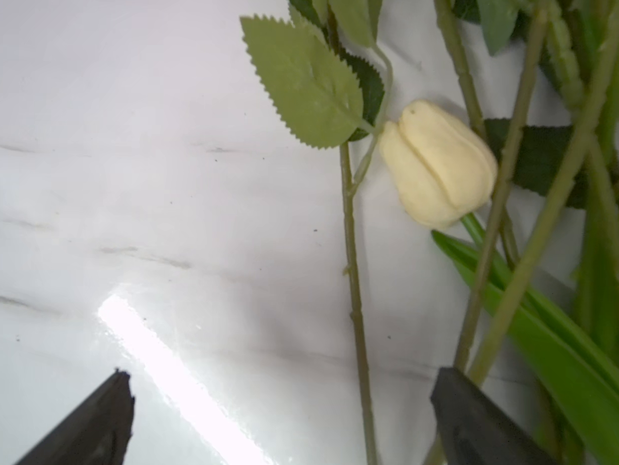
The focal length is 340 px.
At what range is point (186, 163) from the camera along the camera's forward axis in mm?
151

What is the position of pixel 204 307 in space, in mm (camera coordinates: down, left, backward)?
(30, 47, -147)

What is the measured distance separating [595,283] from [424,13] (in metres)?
0.117

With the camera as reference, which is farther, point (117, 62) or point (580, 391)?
point (117, 62)

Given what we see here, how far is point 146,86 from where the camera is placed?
15.4cm

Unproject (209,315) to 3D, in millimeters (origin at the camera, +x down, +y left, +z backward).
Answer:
(33, 45, -147)

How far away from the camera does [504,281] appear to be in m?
0.126

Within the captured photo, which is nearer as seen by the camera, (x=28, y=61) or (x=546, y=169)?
(x=546, y=169)

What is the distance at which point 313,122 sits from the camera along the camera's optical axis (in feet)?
0.370

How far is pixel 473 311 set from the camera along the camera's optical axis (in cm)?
12.9

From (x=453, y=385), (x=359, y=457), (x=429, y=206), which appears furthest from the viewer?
(x=359, y=457)

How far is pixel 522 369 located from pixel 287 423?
92mm

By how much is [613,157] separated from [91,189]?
20.9cm

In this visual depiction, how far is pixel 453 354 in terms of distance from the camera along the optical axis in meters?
0.140

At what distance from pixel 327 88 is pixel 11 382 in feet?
0.609

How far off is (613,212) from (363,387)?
0.333ft

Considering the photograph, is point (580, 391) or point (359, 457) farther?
point (359, 457)

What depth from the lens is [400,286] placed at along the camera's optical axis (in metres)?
0.143

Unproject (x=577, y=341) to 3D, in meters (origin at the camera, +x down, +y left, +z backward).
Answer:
(0.031, -0.083, -0.116)

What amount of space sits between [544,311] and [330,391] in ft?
0.266

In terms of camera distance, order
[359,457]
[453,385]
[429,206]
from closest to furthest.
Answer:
[453,385], [429,206], [359,457]

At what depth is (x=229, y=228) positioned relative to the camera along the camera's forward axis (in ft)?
0.486

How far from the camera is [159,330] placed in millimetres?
148
